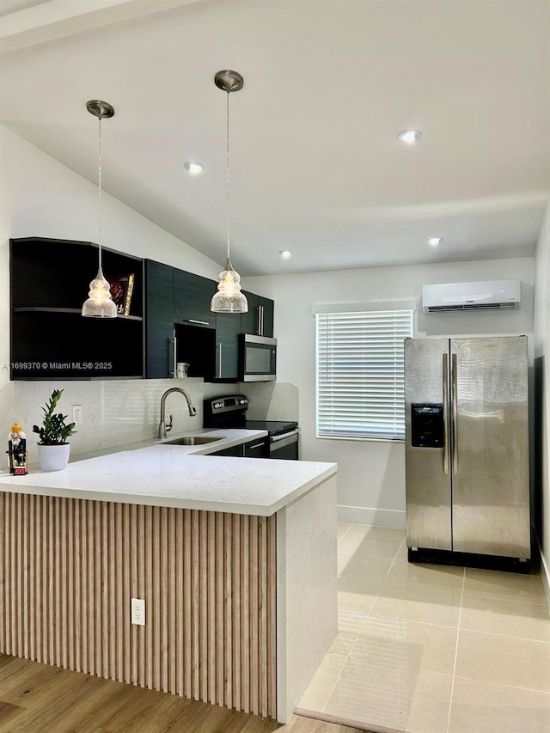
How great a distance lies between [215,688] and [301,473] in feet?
3.25

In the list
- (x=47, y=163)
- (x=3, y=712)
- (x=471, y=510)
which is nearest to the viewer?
(x=3, y=712)

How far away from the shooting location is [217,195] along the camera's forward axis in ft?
11.9

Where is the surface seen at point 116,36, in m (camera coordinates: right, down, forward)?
(-0.66, -1.37, 2.21)

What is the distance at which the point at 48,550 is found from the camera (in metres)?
2.55

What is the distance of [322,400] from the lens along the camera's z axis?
522 cm

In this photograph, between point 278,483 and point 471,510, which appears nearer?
point 278,483

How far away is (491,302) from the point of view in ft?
14.4

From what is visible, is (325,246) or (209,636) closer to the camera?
(209,636)

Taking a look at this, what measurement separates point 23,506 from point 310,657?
1.54 metres

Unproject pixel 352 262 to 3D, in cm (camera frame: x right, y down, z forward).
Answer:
(71, -95, 486)

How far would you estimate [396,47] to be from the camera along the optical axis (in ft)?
7.08

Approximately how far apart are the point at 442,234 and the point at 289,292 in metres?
1.73

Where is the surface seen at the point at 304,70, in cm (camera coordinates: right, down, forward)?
(13, -130, 234)

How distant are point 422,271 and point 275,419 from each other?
202 centimetres

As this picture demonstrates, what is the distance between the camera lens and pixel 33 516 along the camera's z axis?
2578 mm

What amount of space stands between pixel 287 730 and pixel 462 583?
6.46 feet

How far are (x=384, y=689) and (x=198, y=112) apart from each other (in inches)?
113

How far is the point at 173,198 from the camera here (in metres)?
3.67

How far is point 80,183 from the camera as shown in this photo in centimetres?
340

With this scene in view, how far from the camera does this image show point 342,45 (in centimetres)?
217

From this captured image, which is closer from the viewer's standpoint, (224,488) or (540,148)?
(224,488)

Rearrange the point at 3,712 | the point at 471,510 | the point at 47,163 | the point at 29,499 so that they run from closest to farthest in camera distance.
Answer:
the point at 3,712 < the point at 29,499 < the point at 47,163 < the point at 471,510
